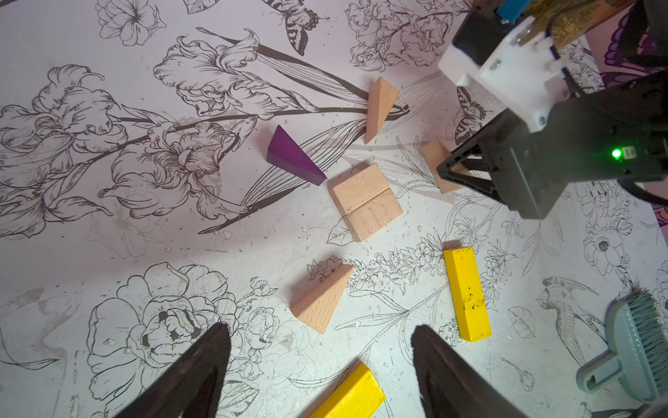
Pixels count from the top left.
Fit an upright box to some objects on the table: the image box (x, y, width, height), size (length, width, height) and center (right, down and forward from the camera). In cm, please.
wooden triangular block: [291, 265, 64, 69]; [5.9, 2.8, 3.0]; [-1.1, 6.8, 21.4] cm
purple triangular block: [267, 125, 59, 61]; [6.1, 2.4, 3.0]; [-4.0, -3.9, 22.5] cm
yellow rectangular block: [444, 247, 47, 95]; [9.0, 3.5, 1.5]; [14.6, 8.8, 27.2] cm
wooden triangular block: [365, 77, 34, 67]; [6.0, 2.5, 3.0]; [5.2, -10.1, 26.8] cm

